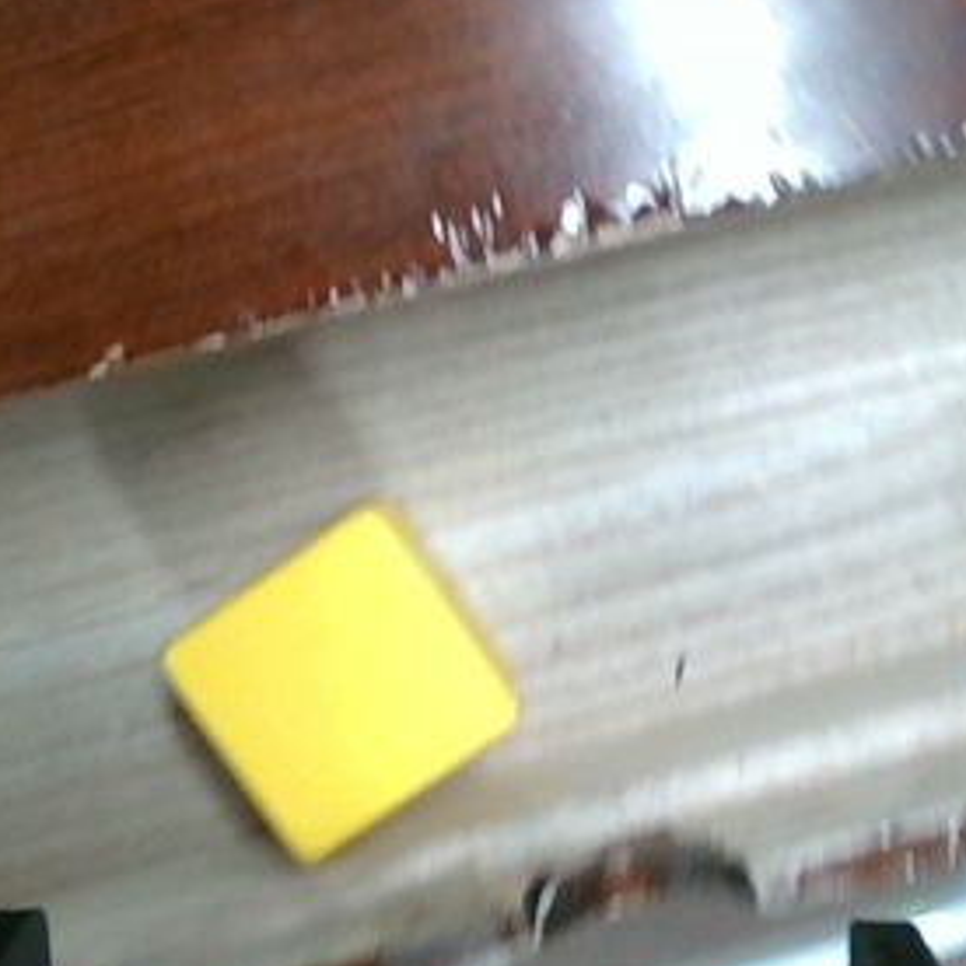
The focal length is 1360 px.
Edge to edge, the block located at x=344, y=684 spans 5 cm.
Between the drawer located at x=929, y=509 and the block located at x=344, y=684, the one lying at greater depth is the drawer.
